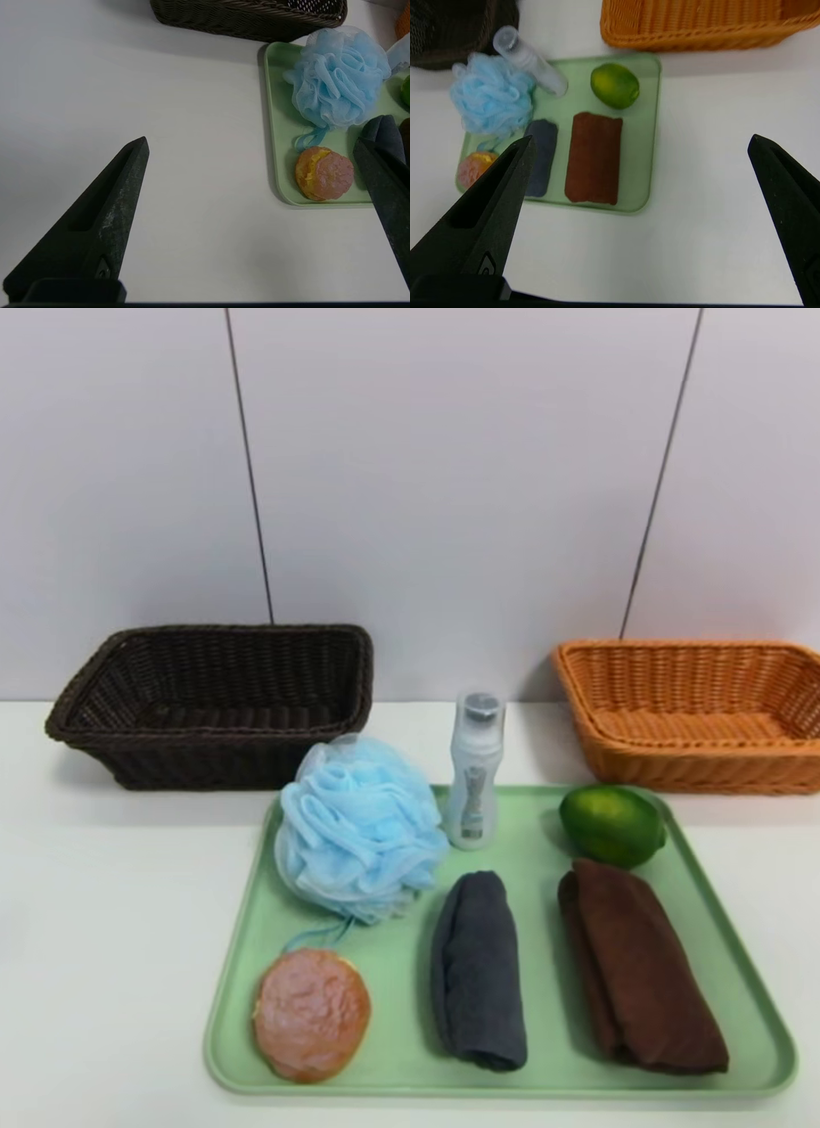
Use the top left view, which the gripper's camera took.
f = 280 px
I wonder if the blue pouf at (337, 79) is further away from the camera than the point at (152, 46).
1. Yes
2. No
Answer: 2
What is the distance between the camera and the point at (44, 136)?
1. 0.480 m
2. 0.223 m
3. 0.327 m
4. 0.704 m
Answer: 3
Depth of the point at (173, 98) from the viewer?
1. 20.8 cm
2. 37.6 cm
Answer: 2
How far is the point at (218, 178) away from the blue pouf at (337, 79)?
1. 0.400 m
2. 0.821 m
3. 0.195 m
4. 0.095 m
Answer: 3
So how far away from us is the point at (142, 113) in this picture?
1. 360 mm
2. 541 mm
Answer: 1
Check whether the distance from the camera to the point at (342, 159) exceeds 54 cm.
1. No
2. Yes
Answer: 1
